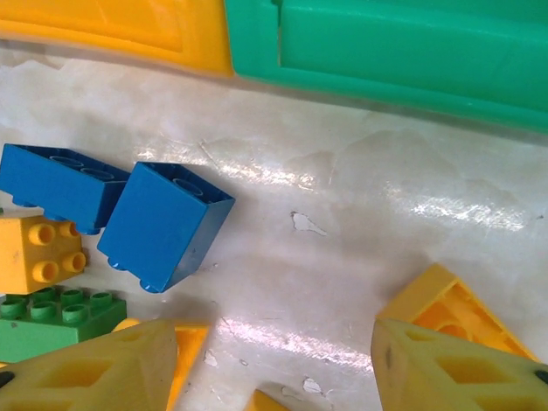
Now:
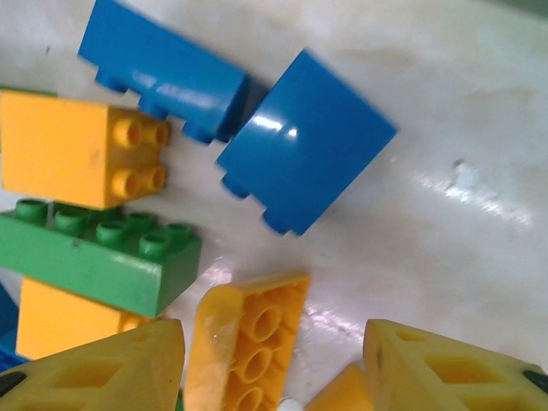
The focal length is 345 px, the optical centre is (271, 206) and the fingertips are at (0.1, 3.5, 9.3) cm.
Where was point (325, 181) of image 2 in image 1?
[168, 250]
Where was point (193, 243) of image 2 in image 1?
[117, 304]
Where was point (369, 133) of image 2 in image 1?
[188, 212]
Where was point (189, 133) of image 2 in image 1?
[79, 230]
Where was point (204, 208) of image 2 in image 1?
[119, 278]
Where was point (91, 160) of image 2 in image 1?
[13, 259]
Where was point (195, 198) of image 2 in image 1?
[111, 271]
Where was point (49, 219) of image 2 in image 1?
out of view
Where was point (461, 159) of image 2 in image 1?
[294, 211]
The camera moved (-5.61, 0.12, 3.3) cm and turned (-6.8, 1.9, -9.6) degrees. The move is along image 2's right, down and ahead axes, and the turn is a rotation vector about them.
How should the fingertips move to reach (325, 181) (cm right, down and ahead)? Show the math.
Match in image 1: (168, 250)
Lens distortion: small
Without the rotation = (168, 250) rotated by (6.8, -1.9, 9.6) degrees = (153, 190)
Parallax in x = 153 - 325 = -172 px
Pixels from centre = 153 - 271 = -118 px
Depth = (focal length * move right - pixels from centre * move ahead) / parallax = (345 * (-5.61) - (-118) * 3.3) / (-172) = (-1935.45 - (-389.4)) / (-172) = -1546.05 / (-172) = 9.0 cm
Right of the camera = (x - centre x) * depth / focal length = (325 - 271) * 9.0 / 345 = 1.4 cm
Down from the camera = (y - centre y) * depth / focal length = (181 - 206) * 9.0 / 345 = -0.7 cm
Offset = (right, down, depth) - fingertips = (1.4, -0.7, 9.0) - (0.1, 3.5, 9.3) = (1.3, -4.2, -0.3) cm
Would the fingertips close on that exact spot? no
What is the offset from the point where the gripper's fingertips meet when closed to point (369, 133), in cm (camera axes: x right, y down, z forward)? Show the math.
Match in image 1: (188, 212)
Lens distortion: small
Without the rotation = (188, 212) rotated by (6.8, -1.9, 9.6) degrees = (179, 156)
Parallax in x = 179 - 369 = -190 px
Pixels from centre = 179 - 271 = -92 px
Depth = (focal length * move right - pixels from centre * move ahead) / parallax = (345 * (-5.61) - (-92) * 3.3) / (-190) = (-1935.45 - (-303.6)) / (-190) = -1631.85 / (-190) = 8.6 cm
Right of the camera = (x - centre x) * depth / focal length = (369 - 271) * 8.6 / 345 = 2.4 cm
Down from the camera = (y - centre y) * depth / focal length = (133 - 206) * 8.6 / 345 = -1.8 cm
Offset = (right, down, depth) - fingertips = (2.4, -1.8, 8.6) - (0.1, 3.5, 9.3) = (2.3, -5.3, -0.7) cm
Would the fingertips close on that exact spot? no
